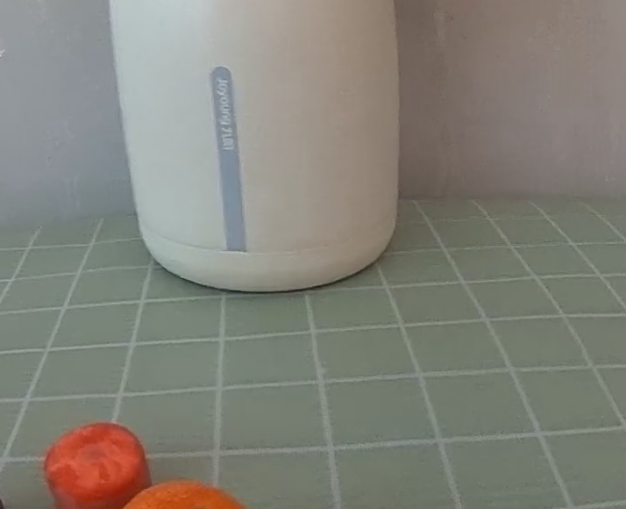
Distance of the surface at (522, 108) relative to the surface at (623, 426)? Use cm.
23.8 centimetres
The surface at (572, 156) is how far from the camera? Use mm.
413 millimetres
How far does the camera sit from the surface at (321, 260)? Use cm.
28.7 centimetres
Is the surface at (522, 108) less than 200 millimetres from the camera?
nope
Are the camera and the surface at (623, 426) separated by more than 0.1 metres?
yep
